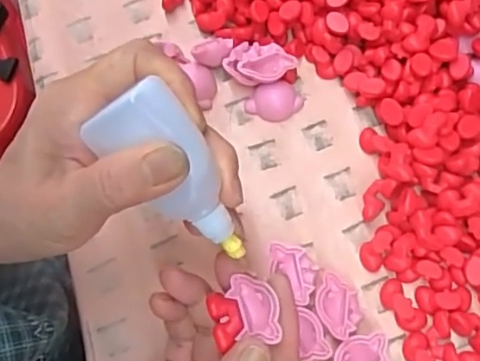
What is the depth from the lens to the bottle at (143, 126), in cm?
25.8
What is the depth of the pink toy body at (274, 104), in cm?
38.9
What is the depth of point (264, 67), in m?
0.380
